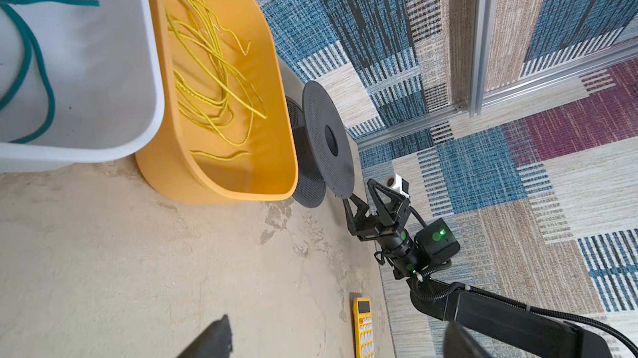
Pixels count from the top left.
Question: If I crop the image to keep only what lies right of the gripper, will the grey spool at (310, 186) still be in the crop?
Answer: no

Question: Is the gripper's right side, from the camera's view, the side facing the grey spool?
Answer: no

